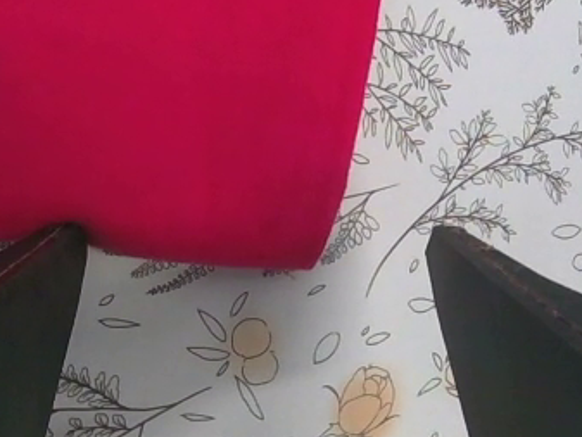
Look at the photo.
Prompt: Please estimate how far the spot at pixel (x=187, y=373) lies from the spot at pixel (x=553, y=54). Give it in centimetres. Reply in plain English.
Response: Estimated: 14 centimeters.

Prompt: Please estimate how far the spot at pixel (x=406, y=66) lies from the spot at pixel (x=220, y=83). Give it in centimetres. Reply in plain English.
Response: Estimated: 6 centimeters.

Prompt: Please estimate how far the spot at pixel (x=4, y=339) lies from the spot at pixel (x=503, y=215). Give it in centimetres. Reply in plain English.
Response: Estimated: 14 centimeters.

Prompt: whats closer to the camera the spot at pixel (x=553, y=54) or the spot at pixel (x=220, y=83)
Reply in plain English.
Response: The spot at pixel (x=220, y=83) is in front.

Prompt: For this image, determine the depth of the spot at pixel (x=406, y=66). Give it in centimetres. Reply in plain English.
Response: 19 centimeters.

Prompt: Let me know the depth of the spot at pixel (x=503, y=215). Give it in centimetres. Reply in plain English.
Response: Roughly 20 centimeters from the viewpoint.

Prompt: is the spot at pixel (x=544, y=365) further away than 4.2 centimeters from cam
(Y/N)
Response: Y

